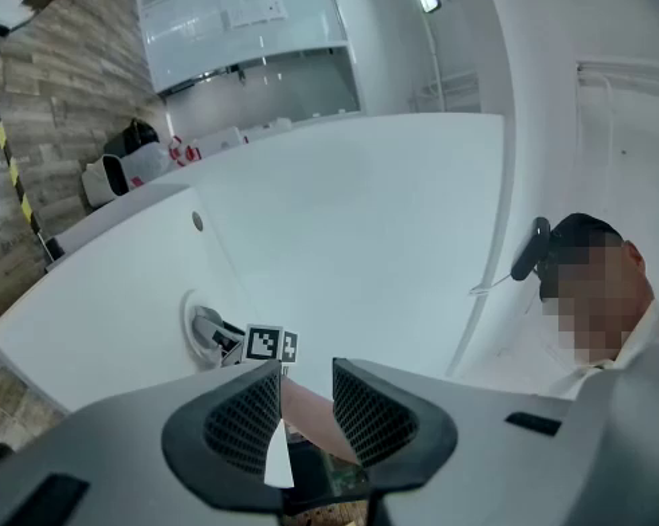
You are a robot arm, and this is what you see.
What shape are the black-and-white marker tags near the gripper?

Square

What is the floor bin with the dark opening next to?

It is next to a clear plastic bag with red markings.

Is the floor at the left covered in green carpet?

No, the floor has a grey-brown wood-plank look.

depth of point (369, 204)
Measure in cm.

75.0 centimetres

